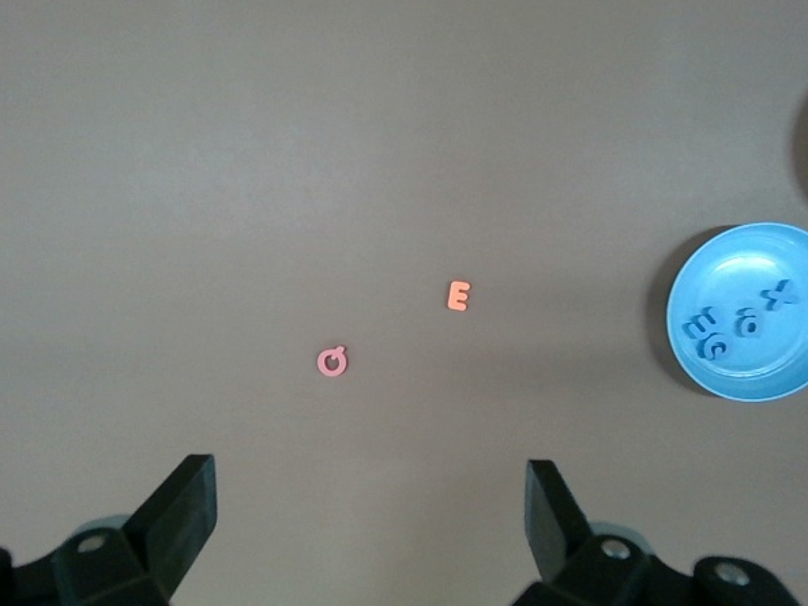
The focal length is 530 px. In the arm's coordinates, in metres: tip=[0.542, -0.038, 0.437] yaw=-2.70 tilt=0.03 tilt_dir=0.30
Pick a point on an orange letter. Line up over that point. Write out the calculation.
Orange letter: pixel (459, 289)
Going straight down, the gripper lands at: (407, 307)
Error right in the picture: about 0.059 m
Error up in the picture: about 0.020 m
Picture right, in the arm's axes = (cos(yaw), sin(yaw)) = (cos(-2.70), sin(-2.70)) = (-0.904, -0.427)
Picture up, in the arm's axes = (-sin(yaw), cos(yaw)) = (0.427, -0.904)
Move = error right * picture right + error up * picture up = 0.059 * (-0.904, -0.427) + 0.020 * (0.427, -0.904) = (-0.045, -0.043) m
Goal = tip + move = (0.542, -0.038) + (-0.045, -0.043) = (0.497, -0.081) m
Distance to move = sqrt((-0.045)^2 + (-0.043)^2) = 0.062 m
Lined up before the move (within 0.02 m)? 0.062 >= 0.02, so no
